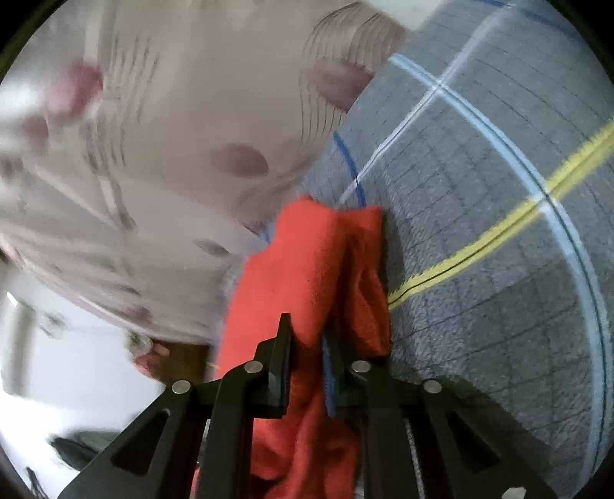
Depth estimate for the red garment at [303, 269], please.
0.115 meters
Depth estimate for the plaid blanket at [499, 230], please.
0.071 meters
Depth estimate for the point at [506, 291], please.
0.063 meters
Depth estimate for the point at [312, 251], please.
0.115 meters
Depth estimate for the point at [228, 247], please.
0.494 meters
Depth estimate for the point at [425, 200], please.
0.116 meters
